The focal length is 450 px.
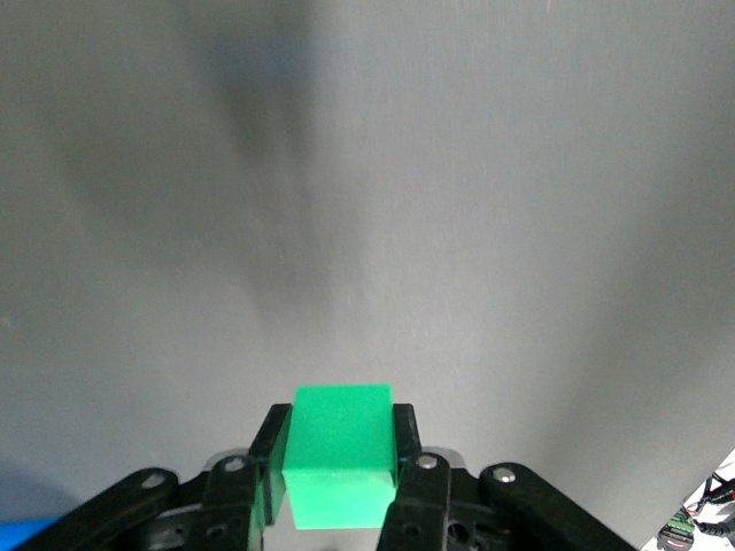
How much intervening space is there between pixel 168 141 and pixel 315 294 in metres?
0.114

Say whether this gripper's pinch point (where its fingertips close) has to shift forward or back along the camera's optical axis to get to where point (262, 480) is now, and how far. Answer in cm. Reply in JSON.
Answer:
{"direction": "back", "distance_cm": 4.3}

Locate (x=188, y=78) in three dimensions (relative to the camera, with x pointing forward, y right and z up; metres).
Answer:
(0.188, -0.078, 0.086)

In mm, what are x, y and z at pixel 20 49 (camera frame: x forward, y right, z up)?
(177, -141, 92)

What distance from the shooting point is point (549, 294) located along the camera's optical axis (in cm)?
28.1

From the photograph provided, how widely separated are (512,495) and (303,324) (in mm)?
197

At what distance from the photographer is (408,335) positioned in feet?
0.970

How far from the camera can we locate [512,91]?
0.201 meters

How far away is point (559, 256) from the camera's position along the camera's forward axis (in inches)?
10.36

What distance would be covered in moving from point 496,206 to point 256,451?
6.87 inches

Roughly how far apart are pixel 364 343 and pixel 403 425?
0.157 metres

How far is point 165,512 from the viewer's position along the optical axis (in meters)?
0.105

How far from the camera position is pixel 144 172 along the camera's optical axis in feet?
0.697

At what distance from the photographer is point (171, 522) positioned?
0.343ft

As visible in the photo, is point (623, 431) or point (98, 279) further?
point (623, 431)

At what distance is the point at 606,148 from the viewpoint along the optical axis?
222 millimetres

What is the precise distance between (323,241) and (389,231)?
37 millimetres

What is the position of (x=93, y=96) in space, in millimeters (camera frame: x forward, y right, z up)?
(190, -120, 79)

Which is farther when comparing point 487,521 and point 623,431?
point 623,431

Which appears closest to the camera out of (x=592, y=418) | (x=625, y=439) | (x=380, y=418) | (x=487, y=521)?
(x=487, y=521)

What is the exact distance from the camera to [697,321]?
30.8cm

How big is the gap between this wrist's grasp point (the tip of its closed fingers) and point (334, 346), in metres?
0.135

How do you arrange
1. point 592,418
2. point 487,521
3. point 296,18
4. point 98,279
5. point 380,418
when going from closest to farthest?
point 487,521, point 380,418, point 296,18, point 98,279, point 592,418

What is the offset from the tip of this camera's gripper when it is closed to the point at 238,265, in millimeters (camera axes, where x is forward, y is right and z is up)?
(86, -64, 71)

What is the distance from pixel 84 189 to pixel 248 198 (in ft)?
0.258

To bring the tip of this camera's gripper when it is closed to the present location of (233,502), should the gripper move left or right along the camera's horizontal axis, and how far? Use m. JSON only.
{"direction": "left", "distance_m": 0.020}

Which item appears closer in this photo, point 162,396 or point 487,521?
point 487,521
